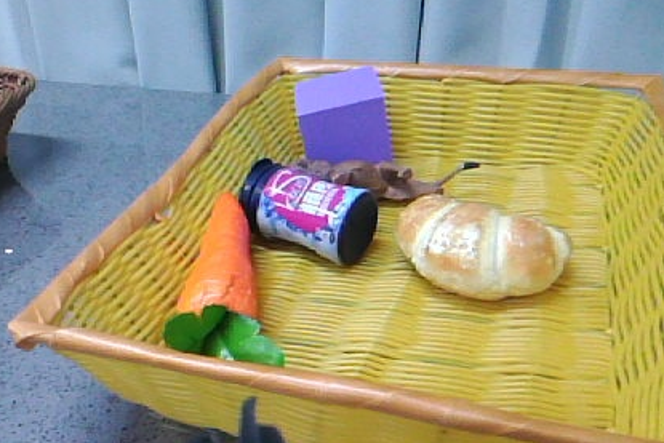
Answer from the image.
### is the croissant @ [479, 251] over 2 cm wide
yes

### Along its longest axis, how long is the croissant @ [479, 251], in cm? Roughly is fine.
9 cm or so.

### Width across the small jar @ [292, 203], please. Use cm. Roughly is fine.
Probably around 4 cm.

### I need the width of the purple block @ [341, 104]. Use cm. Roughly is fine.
I'd say 6 cm.

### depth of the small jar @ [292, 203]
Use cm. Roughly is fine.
48 cm, roughly.

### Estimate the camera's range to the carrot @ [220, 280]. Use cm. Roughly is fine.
Roughly 40 cm from the viewpoint.

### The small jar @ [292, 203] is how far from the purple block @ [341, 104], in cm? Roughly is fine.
About 10 cm, straight-line.

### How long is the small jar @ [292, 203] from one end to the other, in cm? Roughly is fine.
About 9 cm.

